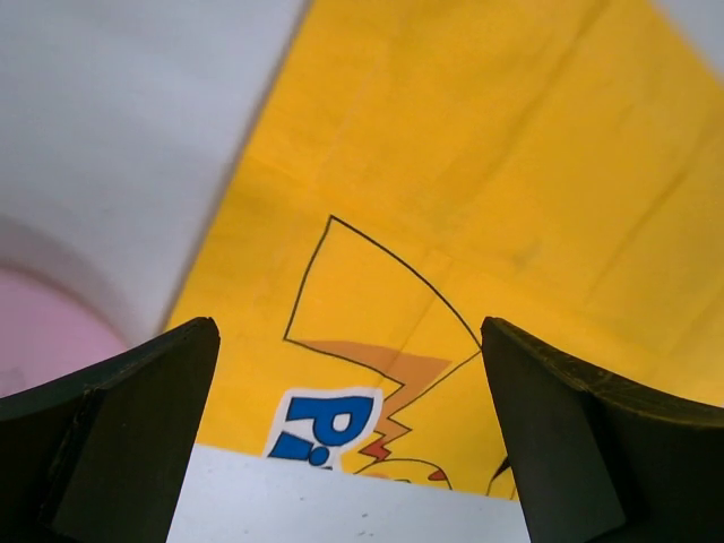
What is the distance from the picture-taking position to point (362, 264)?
0.285m

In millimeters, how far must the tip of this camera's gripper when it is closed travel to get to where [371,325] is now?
160

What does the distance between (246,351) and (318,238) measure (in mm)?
91

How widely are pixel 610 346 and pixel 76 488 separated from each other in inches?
16.07

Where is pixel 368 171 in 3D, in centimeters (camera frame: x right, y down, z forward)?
(0.2, -6.2, 25.9)

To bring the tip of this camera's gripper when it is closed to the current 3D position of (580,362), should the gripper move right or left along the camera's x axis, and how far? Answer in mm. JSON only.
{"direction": "right", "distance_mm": 55}

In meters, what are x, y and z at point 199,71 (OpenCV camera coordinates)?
(-0.081, -0.101, 0.216)

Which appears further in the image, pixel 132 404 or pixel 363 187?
pixel 363 187

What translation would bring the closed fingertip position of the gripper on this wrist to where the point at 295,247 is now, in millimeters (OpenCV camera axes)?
(-36, -35, 119)

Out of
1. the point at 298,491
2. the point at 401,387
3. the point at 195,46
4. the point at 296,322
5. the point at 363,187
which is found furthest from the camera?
the point at 298,491

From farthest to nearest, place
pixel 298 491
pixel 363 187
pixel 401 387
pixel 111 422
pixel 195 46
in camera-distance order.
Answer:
pixel 298 491 → pixel 401 387 → pixel 363 187 → pixel 195 46 → pixel 111 422

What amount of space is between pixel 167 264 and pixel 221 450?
156 mm

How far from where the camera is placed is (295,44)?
22.0cm

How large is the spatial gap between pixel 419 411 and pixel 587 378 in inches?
11.17

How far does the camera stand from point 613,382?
0.088 metres

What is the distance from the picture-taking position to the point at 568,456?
88 mm

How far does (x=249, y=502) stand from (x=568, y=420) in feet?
1.127

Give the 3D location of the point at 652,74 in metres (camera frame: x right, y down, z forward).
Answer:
(0.182, -0.129, 0.278)

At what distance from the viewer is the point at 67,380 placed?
91 mm

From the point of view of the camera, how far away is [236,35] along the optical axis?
213 mm

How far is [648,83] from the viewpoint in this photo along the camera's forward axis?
0.919ft

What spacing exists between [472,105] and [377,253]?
10.5 centimetres

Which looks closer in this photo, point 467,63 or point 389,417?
point 467,63

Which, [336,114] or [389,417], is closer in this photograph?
[336,114]

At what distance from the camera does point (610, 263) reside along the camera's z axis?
34.0 centimetres

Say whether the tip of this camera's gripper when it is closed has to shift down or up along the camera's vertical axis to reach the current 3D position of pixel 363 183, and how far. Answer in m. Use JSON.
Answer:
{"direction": "up", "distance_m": 0.072}

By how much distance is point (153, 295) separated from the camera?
0.260 metres
